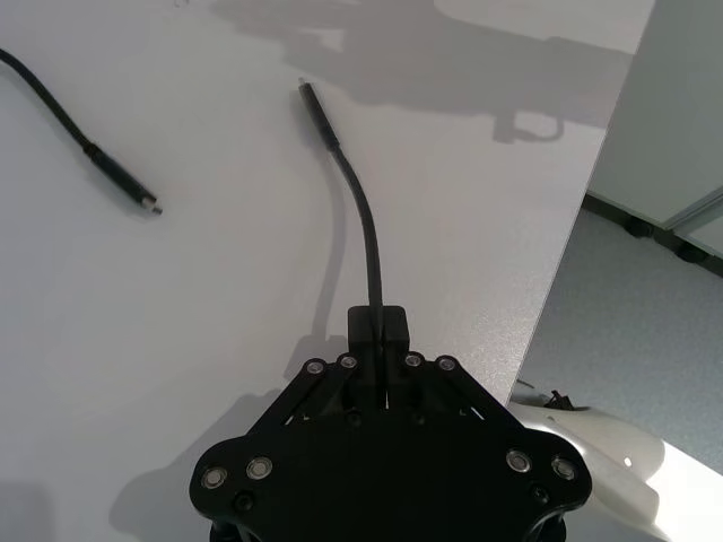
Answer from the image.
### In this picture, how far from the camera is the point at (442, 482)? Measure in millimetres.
Depth: 100 millimetres.

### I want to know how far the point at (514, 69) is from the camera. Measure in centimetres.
It's roughly 24.8 centimetres from the lens.

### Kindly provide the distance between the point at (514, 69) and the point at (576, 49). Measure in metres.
Close to 0.048 metres.

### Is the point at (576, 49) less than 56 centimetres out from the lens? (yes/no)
Yes.

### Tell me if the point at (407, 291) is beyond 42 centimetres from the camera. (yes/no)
No.

